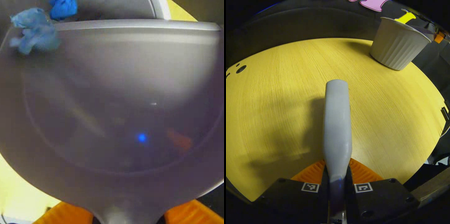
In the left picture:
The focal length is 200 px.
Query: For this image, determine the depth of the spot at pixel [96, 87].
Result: 0.164m
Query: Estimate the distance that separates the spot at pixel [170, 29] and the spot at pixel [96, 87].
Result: 0.085m
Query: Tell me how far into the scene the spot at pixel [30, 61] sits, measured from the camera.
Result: 0.164m
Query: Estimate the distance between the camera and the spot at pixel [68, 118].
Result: 0.163m
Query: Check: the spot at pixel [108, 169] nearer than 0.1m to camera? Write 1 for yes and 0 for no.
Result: 0
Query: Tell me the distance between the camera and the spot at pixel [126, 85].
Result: 0.161m
